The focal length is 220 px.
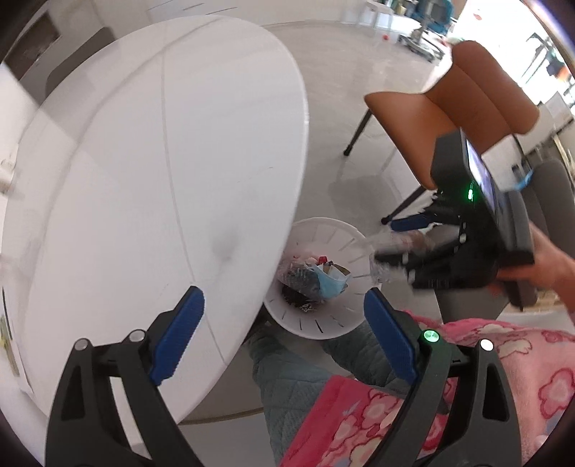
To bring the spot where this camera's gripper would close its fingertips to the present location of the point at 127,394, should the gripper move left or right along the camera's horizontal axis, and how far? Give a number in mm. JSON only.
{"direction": "left", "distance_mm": 49}

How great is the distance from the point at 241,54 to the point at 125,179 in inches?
11.68

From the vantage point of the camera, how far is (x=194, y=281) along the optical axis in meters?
0.206

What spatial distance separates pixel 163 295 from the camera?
202 mm

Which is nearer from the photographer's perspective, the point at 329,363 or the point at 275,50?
the point at 275,50

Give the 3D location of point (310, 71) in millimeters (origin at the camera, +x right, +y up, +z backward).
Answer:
(215, 1196, -1280)

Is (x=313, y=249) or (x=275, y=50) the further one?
(x=313, y=249)

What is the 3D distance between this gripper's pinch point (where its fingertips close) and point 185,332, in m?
0.061

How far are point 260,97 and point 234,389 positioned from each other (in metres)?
1.062

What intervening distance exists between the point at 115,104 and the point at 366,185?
1.082m

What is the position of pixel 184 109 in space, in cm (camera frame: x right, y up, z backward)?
(-14.2, 18.5, -26.5)

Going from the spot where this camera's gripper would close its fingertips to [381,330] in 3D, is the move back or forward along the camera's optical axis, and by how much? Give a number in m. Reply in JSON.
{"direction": "back", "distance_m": 0.038}

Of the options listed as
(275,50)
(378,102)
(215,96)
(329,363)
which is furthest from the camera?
(329,363)

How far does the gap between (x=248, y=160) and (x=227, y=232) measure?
8.6 cm

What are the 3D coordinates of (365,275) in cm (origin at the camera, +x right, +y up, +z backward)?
(19.4, -9.3, -47.6)

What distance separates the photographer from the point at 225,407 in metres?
0.785

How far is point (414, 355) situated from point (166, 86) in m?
0.453

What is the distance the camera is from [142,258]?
0.212 meters

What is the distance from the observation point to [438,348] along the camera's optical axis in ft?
0.199

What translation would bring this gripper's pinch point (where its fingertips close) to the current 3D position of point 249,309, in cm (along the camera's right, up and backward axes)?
(-2.9, -3.6, -6.9)

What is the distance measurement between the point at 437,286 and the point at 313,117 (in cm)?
123.4

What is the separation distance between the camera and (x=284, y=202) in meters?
0.226

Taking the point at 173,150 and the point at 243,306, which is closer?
the point at 243,306

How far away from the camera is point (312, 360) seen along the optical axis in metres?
0.823

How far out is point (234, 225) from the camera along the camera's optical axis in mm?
220

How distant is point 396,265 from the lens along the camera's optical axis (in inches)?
8.82

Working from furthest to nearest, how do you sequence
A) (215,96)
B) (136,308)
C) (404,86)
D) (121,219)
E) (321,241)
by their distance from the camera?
(404,86), (321,241), (215,96), (121,219), (136,308)
